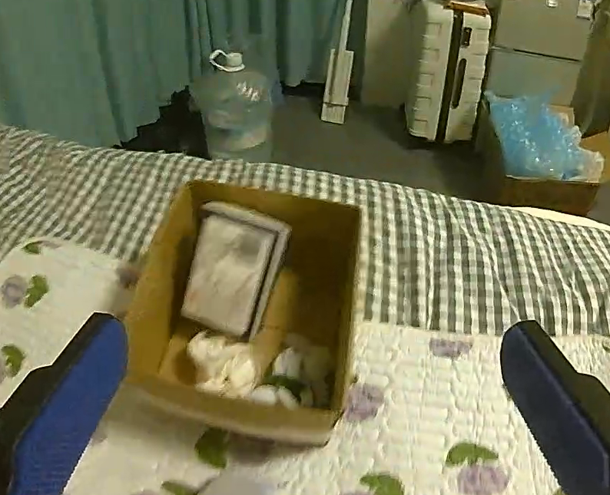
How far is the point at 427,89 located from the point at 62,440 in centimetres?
186.5

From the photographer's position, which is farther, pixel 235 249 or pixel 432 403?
pixel 235 249

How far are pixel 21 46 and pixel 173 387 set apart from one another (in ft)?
4.100

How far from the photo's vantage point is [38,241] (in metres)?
0.546

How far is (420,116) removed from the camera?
1.837 m

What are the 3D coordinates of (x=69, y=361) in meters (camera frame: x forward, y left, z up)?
(0.089, 0.049, -0.025)

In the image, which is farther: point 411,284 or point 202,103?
point 202,103

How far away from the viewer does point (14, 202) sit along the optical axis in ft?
1.989

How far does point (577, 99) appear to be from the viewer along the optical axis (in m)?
1.767

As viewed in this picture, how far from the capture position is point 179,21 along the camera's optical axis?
2012mm

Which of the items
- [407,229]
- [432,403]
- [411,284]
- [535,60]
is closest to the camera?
[432,403]

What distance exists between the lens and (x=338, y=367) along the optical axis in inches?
15.14

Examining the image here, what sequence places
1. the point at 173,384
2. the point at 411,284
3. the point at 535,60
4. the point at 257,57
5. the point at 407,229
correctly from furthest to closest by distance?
the point at 257,57, the point at 535,60, the point at 407,229, the point at 411,284, the point at 173,384

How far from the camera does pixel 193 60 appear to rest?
86.82 inches

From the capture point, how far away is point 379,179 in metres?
1.814

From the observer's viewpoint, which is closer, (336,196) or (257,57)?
(336,196)

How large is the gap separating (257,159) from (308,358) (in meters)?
1.470

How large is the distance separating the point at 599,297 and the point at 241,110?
144.2 centimetres

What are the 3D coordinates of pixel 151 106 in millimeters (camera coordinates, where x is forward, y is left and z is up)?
(1969, 688, 615)

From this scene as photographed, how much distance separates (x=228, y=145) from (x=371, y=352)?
4.664 ft

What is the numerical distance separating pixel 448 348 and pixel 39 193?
594mm

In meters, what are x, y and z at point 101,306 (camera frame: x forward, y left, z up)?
(0.495, 0.226, -0.071)

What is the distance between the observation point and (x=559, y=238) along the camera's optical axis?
57.1cm
